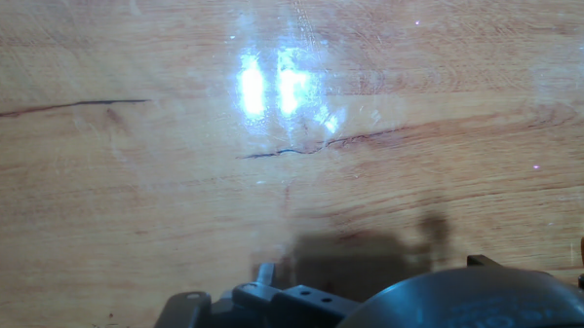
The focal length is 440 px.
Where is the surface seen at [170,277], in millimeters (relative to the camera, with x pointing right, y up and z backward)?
(-118, -111, -429)

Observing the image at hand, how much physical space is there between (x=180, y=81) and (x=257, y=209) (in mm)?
144

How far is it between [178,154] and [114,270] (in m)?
0.129

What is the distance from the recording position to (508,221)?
42.7 centimetres

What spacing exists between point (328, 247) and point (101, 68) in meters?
0.277

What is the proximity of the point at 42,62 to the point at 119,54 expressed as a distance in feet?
0.243

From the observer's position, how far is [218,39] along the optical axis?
1.382 feet

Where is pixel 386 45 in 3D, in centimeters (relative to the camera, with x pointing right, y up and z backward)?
(9.0, 11.3, -42.1)

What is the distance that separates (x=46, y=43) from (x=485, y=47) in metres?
0.418

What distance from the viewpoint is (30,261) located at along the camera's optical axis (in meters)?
0.429

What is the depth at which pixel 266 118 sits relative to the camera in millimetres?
424

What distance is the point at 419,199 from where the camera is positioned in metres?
0.426

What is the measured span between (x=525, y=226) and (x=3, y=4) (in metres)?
0.544

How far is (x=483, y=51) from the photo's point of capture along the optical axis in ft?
1.381

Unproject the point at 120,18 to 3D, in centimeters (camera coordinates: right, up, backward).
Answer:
(-16.3, 13.9, -42.1)

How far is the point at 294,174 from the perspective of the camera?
42.6 centimetres

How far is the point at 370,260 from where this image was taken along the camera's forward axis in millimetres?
428

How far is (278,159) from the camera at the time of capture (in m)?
0.425
